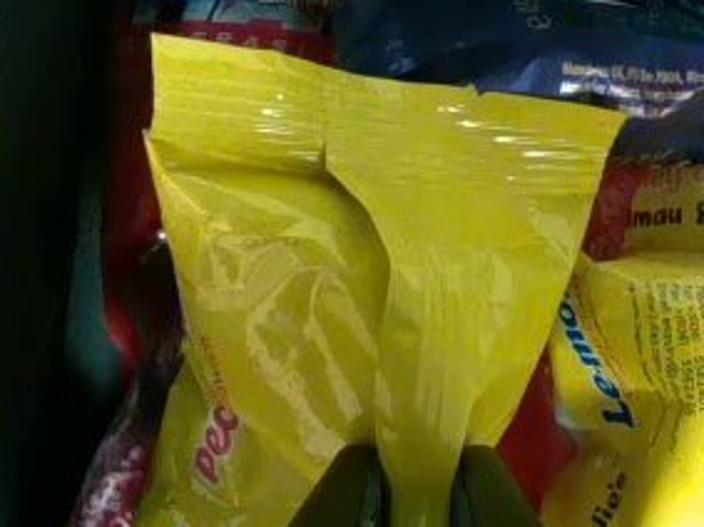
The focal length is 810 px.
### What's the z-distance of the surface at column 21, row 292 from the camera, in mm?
Approximately 111 mm.

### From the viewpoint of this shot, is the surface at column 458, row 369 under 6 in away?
yes

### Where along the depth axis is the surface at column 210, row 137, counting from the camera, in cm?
10.2 cm or so.

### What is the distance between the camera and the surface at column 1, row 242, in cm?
Depth: 9.8 cm.

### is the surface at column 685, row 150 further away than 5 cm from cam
yes

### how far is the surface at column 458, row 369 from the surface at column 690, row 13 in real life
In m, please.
My estimate is 0.074 m.

